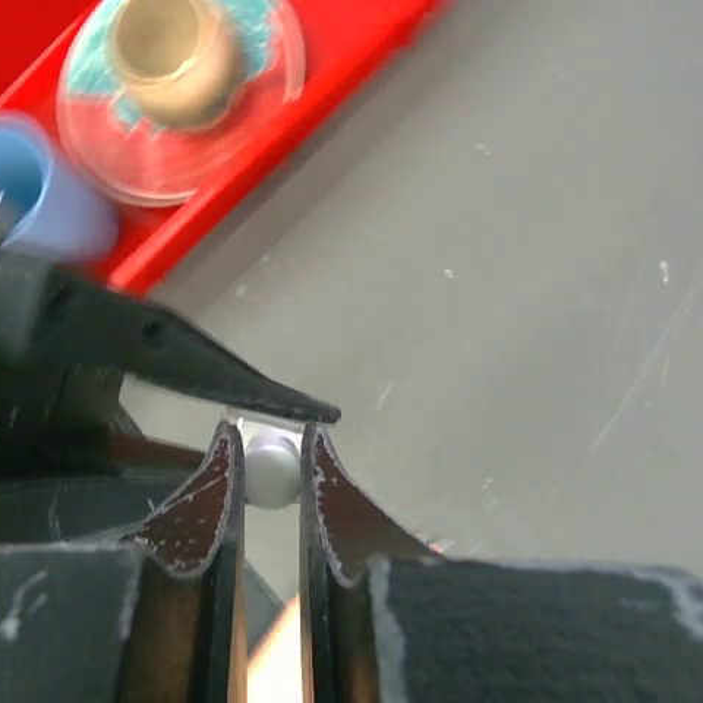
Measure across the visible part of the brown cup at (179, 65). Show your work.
Real span ≈ 9.8 cm
Edge pixels: (113, 65), (243, 65)
Span in the image = 243 - 113 = 130 px
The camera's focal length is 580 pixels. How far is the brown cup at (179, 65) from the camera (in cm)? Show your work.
Depth = focal length · real span / span in the image = 580 · 9.8 / 130 = 43.7 cm
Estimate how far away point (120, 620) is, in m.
0.032
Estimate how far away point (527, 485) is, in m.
0.441
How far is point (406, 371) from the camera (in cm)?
46.6
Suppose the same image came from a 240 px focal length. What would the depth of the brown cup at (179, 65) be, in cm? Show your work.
Depth = focal length · real span / span in the image = 240 · 9.8 / 130 = 18.1 cm
